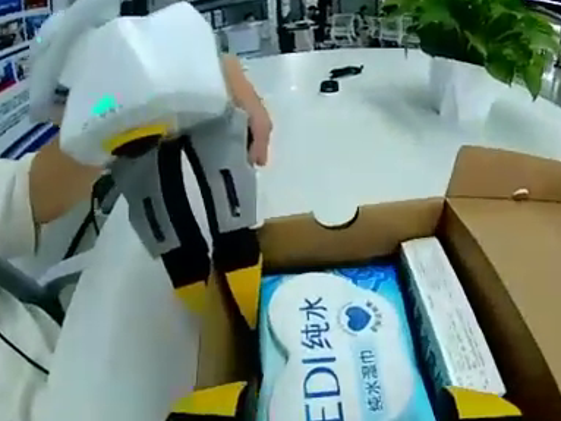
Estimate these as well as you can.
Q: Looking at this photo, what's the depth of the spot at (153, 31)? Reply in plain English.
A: The range from the camera to the spot at (153, 31) is 0.101 m.
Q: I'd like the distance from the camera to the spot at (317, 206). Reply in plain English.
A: In camera coordinates, the spot at (317, 206) has a depth of 0.354 m.
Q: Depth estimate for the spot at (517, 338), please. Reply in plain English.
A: In this image, the depth of the spot at (517, 338) is roughly 0.106 m.
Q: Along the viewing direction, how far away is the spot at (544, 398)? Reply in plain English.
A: Measured from the camera, the spot at (544, 398) is 0.079 m away.
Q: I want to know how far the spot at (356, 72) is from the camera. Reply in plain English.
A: The image puts the spot at (356, 72) at a depth of 0.915 m.
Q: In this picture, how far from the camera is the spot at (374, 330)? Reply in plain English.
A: Along the camera's viewing axis, the spot at (374, 330) is 0.147 m out.
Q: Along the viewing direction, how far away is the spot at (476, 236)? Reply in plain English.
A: Measured from the camera, the spot at (476, 236) is 0.151 m away.
